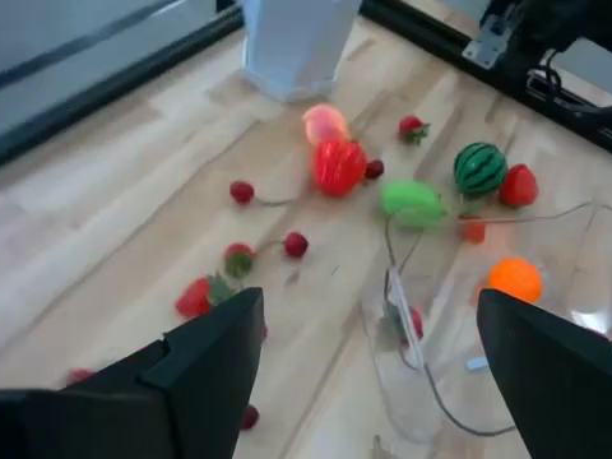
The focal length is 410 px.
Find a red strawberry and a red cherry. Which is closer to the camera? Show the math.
Red strawberry: pixel (519, 186), depth ≈ 48.8 cm
Red cherry: pixel (242, 190), depth ≈ 40.5 cm
Compare the depths: 40.5 < 48.8
Closer to the camera: red cherry
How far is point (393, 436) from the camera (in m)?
0.330
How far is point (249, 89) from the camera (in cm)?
51.7
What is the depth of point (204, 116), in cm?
47.3
